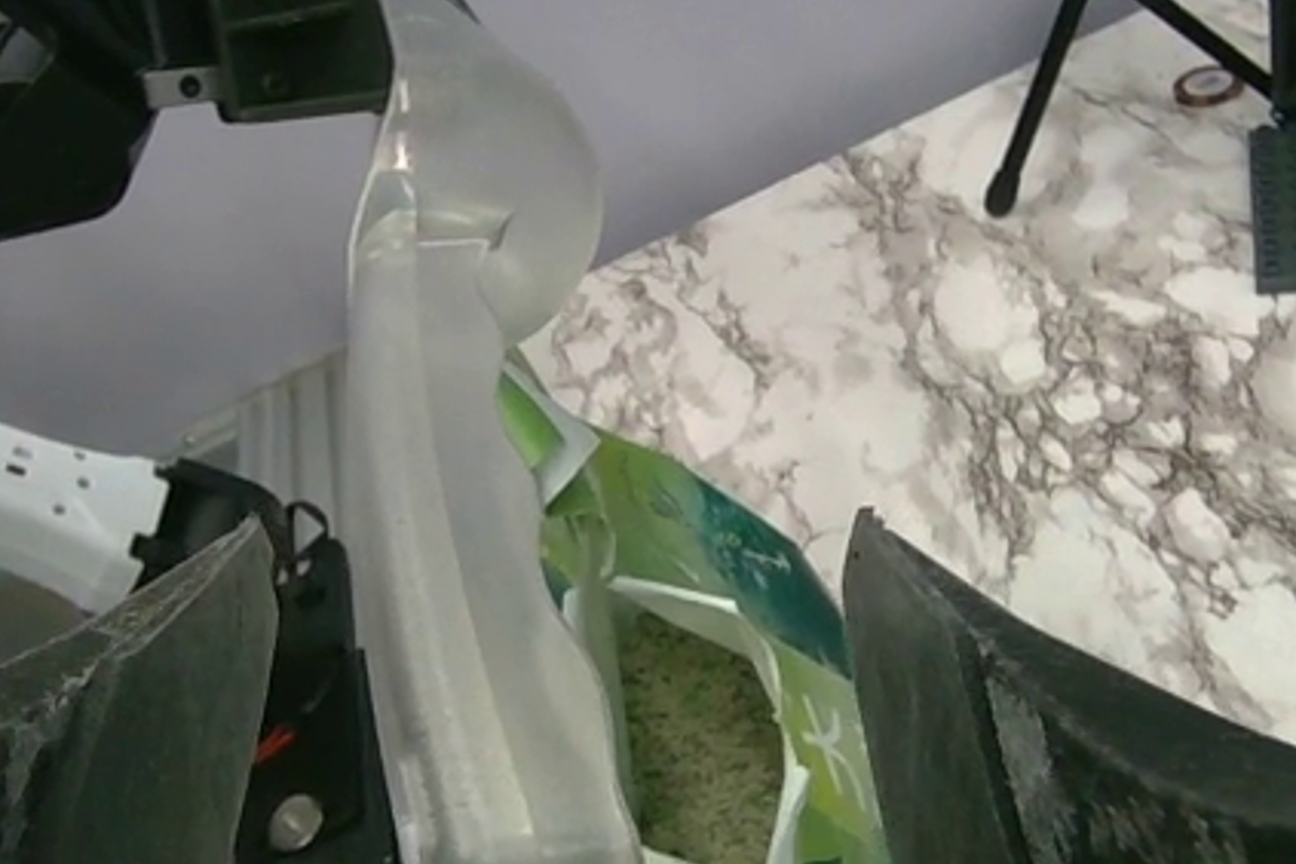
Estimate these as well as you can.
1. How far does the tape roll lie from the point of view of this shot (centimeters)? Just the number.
72.9
